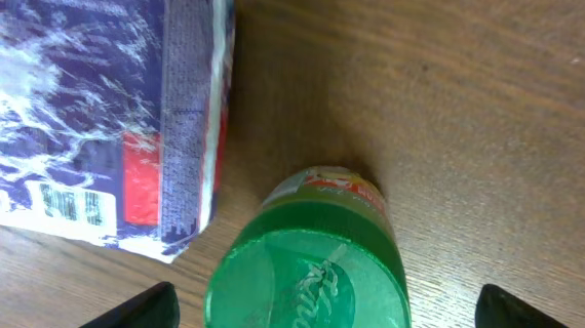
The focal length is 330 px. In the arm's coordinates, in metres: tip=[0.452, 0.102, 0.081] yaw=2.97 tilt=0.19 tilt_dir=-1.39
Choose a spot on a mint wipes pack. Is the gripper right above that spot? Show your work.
Mint wipes pack: at (117, 62)
Going straight down, the gripper lands at: (324, 301)
Offset right in the picture ≈ -0.074 m
Offset up in the picture ≈ 0.068 m
Picture right, in the arm's axes = (cos(yaw), sin(yaw)) = (cos(2.97), sin(2.97)) = (-0.985, 0.171)
Picture up, in the arm's axes = (-sin(yaw), cos(yaw)) = (-0.171, -0.985)
Move = offset right × picture right + offset up × picture up = -0.074 × (-0.985, 0.171) + 0.068 × (-0.171, -0.985) = (0.061, -0.080) m
Goal = tip + move = (0.452, 0.102) + (0.061, -0.080) = (0.513, 0.022) m
Length of the move = √(0.061² + (-0.080)²) = 0.101 m
Lined up (within 0.02 m)? 0.101 ≥ 0.02, so no
